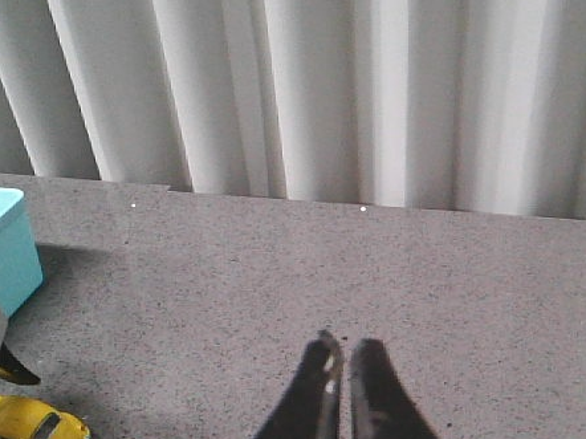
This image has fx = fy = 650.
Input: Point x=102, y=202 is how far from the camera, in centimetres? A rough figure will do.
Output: around 80 centimetres
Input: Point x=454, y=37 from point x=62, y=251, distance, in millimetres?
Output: around 469 millimetres
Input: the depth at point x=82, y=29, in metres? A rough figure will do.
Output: around 0.73 metres
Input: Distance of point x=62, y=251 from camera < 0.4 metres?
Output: no
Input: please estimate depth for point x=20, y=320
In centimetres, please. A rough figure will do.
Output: around 64 centimetres
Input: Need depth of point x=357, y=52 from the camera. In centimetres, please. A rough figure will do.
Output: around 68 centimetres
